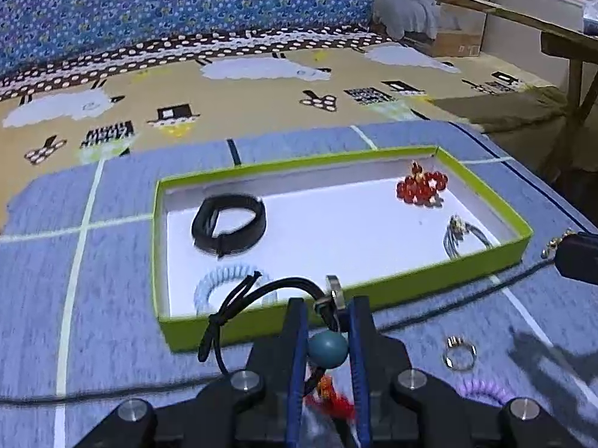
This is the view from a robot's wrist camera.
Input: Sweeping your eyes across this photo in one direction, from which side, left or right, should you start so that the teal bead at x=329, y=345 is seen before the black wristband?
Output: right
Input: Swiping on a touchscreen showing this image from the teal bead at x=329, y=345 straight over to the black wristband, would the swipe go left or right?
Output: left
